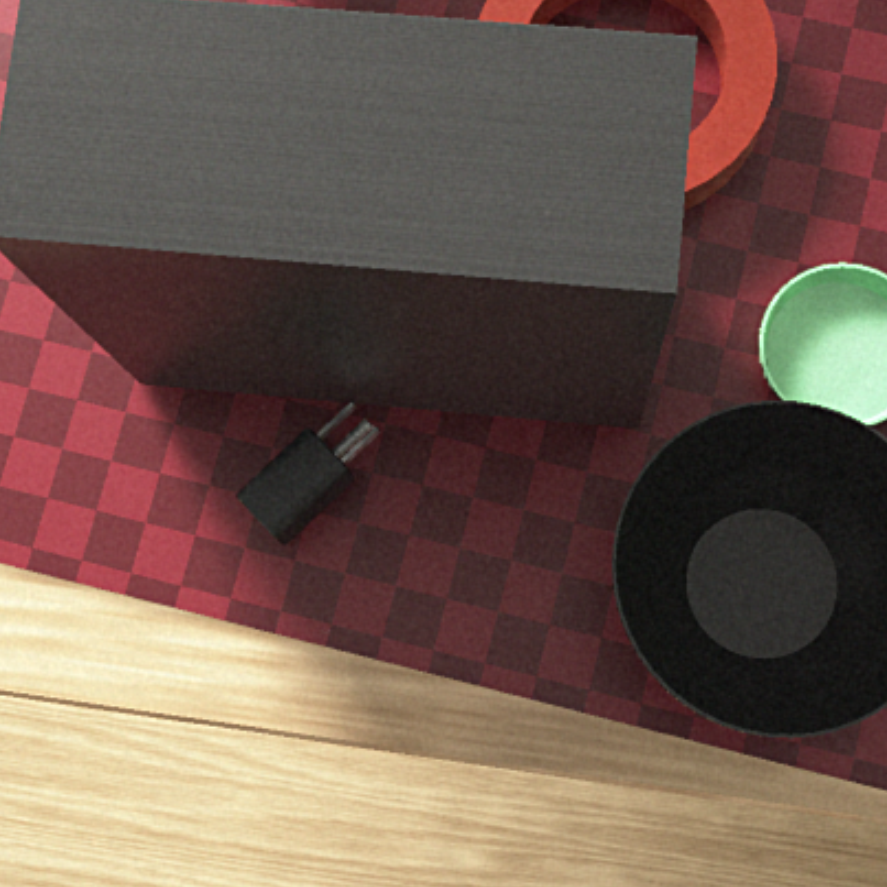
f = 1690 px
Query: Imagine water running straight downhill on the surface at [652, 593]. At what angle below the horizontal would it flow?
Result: 49 degrees
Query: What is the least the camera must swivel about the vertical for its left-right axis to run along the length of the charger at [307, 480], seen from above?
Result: 44 degrees
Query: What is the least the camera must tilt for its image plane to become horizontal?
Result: 11 degrees
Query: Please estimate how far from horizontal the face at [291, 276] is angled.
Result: 90 degrees
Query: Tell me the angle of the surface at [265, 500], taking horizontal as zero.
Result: 0 degrees
